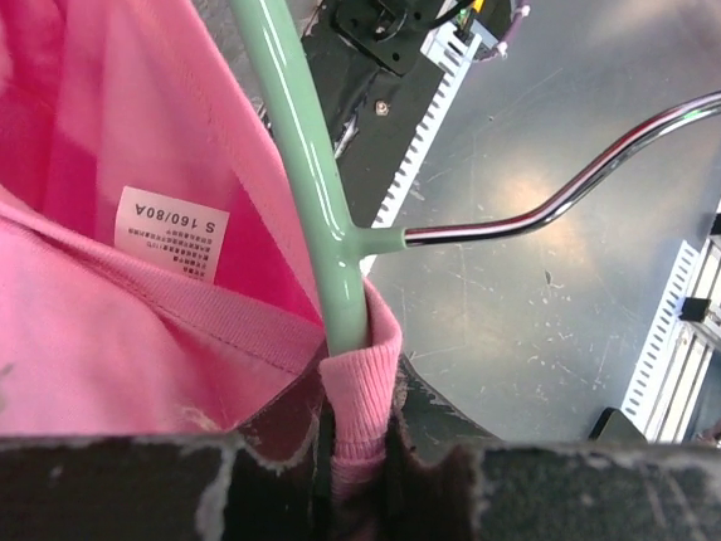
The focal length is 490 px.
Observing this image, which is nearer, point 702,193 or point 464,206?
point 464,206

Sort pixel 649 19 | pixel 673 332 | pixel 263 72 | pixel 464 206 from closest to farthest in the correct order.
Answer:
pixel 263 72, pixel 464 206, pixel 649 19, pixel 673 332

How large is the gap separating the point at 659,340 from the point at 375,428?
0.57 meters

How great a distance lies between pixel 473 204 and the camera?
16.74 inches

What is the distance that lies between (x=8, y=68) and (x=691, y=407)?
0.72m

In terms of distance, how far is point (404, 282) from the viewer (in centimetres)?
39.8

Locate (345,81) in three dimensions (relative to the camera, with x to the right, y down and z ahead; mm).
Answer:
(-11, -142, 371)

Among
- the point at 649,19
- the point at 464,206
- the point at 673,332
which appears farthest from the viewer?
the point at 673,332

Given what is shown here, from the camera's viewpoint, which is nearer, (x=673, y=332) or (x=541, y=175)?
(x=541, y=175)

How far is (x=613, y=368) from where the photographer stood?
1.680 feet

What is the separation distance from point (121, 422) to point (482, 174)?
1.129ft

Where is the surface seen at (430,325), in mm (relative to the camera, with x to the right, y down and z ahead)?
(59, 46, 411)

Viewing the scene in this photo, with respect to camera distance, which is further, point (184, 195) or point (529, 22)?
point (529, 22)

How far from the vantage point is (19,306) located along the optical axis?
186mm

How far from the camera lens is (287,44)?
0.09 metres

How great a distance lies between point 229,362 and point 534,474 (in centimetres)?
16.2

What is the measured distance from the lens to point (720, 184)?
1.919ft

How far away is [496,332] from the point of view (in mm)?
441

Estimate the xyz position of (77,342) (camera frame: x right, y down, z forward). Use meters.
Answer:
(-0.108, 0.028, 0.186)

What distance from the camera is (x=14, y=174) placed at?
25.1cm

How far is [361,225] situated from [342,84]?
0.11 metres

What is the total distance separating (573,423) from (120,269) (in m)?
0.46

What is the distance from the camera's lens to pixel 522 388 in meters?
0.46
